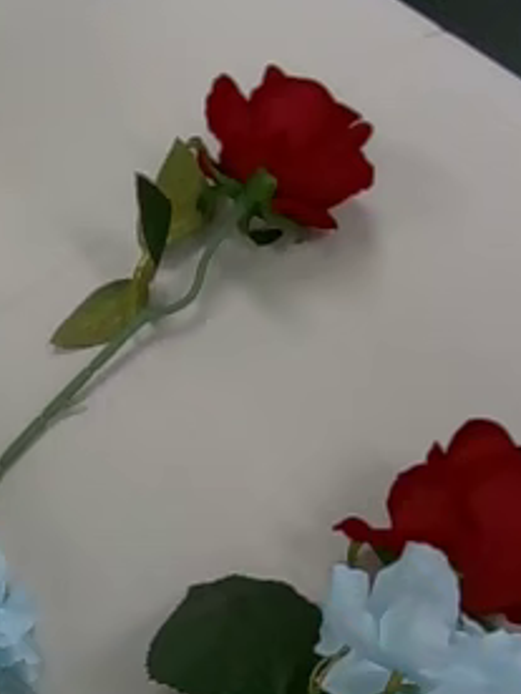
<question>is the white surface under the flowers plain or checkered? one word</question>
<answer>Plain</answer>
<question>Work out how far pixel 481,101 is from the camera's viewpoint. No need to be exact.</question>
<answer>23 inches.</answer>
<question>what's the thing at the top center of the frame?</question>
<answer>It's a red artificial-looking rose on a green stem.</answer>
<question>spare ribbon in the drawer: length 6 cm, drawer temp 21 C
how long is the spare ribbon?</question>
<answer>6 cm</answer>
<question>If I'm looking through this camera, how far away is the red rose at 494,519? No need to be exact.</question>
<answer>14 inches.</answer>
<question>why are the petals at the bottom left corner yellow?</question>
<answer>They aren't yellow, they're light blue.</answer>
